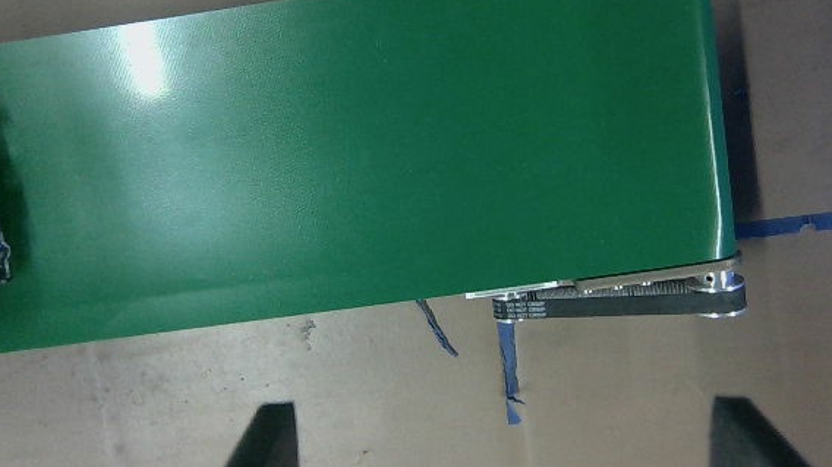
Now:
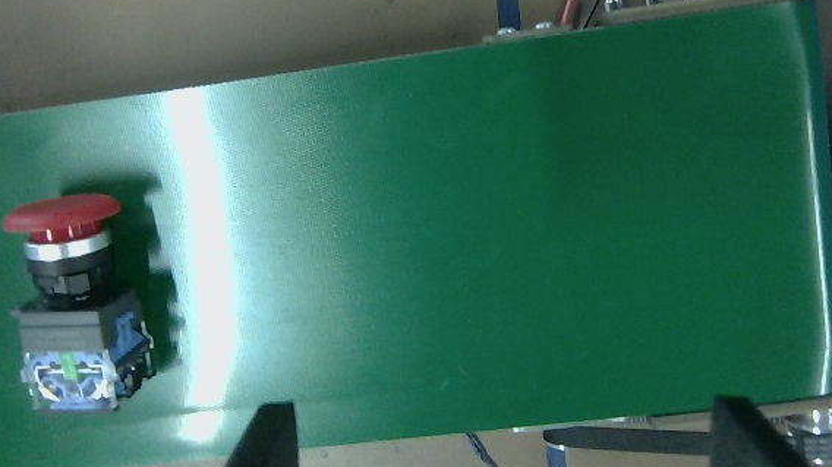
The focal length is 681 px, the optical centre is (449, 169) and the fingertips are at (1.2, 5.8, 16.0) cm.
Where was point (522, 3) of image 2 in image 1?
out of view
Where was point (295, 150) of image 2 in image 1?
[256, 67]
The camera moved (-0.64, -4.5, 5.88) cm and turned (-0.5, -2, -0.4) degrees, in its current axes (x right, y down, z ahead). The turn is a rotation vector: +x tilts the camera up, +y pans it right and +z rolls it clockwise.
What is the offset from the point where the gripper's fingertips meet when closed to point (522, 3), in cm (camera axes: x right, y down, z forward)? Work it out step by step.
In image 1: out of view, so can't triangulate
Estimated depth ≈ 32.0 cm
Right of the camera = (x - centre x) × depth / focal length = (522 - 449) × 32.0 / 681 = 3.4 cm
Down from the camera = (y - centre y) × depth / focal length = (3 - 169) × 32.0 / 681 = -7.8 cm
From the fingertips = (right, down, depth) - fingertips = (3.4, -7.8, 32.0) - (1.2, 5.8, 16.0) = (2.2, -13.6, 16.0) cm
If I closed now, would that point be between the fingertips? no
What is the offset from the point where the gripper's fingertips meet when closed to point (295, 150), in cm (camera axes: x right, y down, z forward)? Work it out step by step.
In image 1: (256, 67)
Lens distortion: small
With the camera's turn undone = (256, 67) rotated by (0.5, 2, 0.4) degrees = (282, 61)
Parallax in y = 61 - 150 = -89 px
Pixels from centre = 61 - 169 = -108 px
Depth = (focal length × move down - pixels from centre × move ahead) / parallax = (681 × (-4.5) - (-108) × 5.88) / (-89) = (-3064.5 - (-635.04)) / (-89) = -2429.46 / (-89) = 27.3 cm
Right of the camera = (x - centre x) × depth / focal length = (295 - 449) × 27.3 / 681 = -6.2 cm
Down from the camera = (y - centre y) × depth / focal length = (150 - 169) × 27.3 / 681 = -0.8 cm
From the fingertips = (right, down, depth) - fingertips = (-6.2, -0.8, 27.3) - (1.2, 5.8, 16.0) = (-7.4, -6.6, 11.3) cm
If I closed now, would that point be between the fingertips? no
